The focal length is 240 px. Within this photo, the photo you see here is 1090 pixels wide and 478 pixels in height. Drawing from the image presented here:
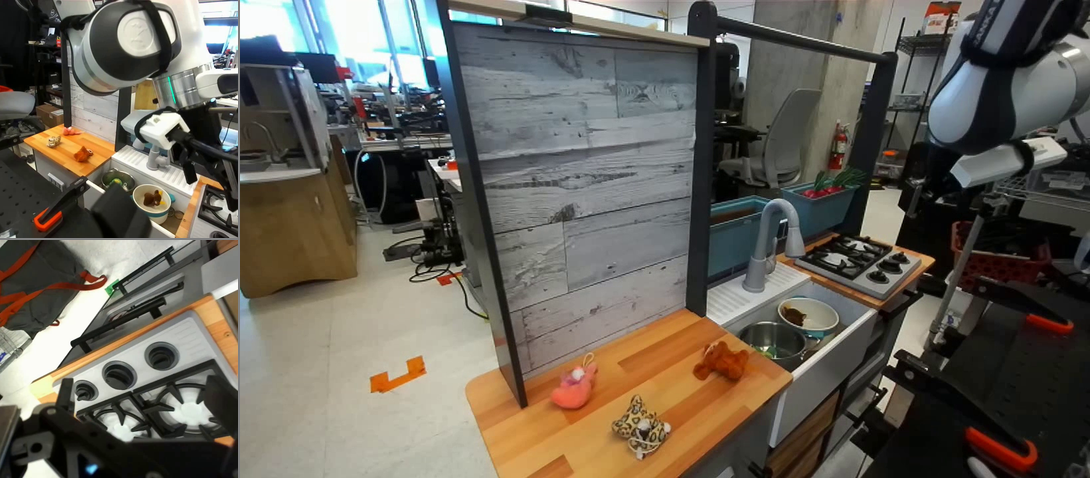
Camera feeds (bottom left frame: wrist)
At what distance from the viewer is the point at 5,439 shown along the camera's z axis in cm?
9.0

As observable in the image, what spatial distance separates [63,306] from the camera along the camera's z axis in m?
0.962

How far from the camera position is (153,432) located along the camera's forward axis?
1.483 feet

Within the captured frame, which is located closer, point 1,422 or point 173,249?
point 1,422

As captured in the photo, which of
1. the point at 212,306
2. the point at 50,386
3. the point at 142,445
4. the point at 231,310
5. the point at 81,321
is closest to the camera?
the point at 142,445

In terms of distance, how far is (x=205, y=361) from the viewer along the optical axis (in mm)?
363

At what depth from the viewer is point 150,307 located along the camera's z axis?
15.33 inches

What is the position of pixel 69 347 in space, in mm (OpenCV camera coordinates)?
(-260, -61, 1248)

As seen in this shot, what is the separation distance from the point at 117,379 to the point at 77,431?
0.318 meters

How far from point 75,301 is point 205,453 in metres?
1.067

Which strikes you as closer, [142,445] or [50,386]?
[142,445]

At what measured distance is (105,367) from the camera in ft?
1.357

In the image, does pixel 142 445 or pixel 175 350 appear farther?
pixel 175 350

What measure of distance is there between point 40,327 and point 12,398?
89.9 cm

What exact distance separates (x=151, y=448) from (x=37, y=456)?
55mm

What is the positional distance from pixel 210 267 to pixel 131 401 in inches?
9.93

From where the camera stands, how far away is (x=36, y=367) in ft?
4.574

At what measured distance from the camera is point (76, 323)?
3.793 feet

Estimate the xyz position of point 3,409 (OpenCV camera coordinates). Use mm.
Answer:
(-53, 23, 108)

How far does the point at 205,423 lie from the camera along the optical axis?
1.361ft

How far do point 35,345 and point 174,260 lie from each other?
33.76 inches

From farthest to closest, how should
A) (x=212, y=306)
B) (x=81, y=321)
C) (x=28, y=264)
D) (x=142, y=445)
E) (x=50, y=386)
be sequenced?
(x=81, y=321) → (x=28, y=264) → (x=50, y=386) → (x=212, y=306) → (x=142, y=445)

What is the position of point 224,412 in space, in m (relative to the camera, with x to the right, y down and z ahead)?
(0.060, 0.031, 0.143)
